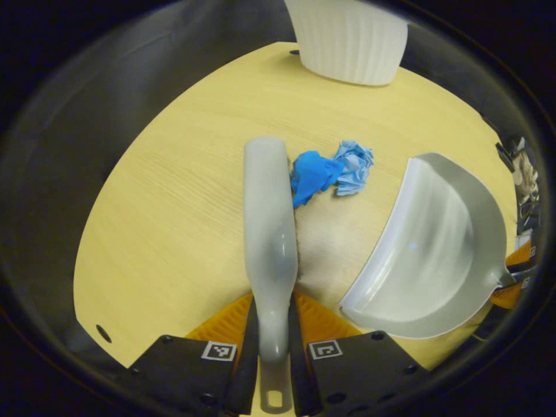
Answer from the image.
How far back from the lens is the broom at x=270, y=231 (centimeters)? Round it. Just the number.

12

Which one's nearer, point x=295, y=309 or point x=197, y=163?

point x=295, y=309

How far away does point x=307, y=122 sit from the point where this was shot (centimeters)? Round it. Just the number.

20

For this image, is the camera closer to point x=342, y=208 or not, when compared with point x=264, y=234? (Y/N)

N

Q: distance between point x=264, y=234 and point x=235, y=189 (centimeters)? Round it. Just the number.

8

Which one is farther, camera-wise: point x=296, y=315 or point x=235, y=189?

point x=235, y=189

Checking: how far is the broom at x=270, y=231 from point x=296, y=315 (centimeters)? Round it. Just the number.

6

